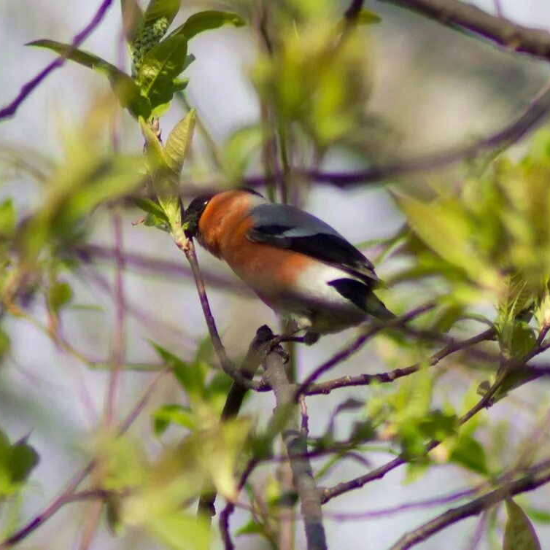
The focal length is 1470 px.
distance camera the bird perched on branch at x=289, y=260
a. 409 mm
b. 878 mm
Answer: b. 878 mm
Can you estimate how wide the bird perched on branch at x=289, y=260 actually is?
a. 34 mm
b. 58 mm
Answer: b. 58 mm
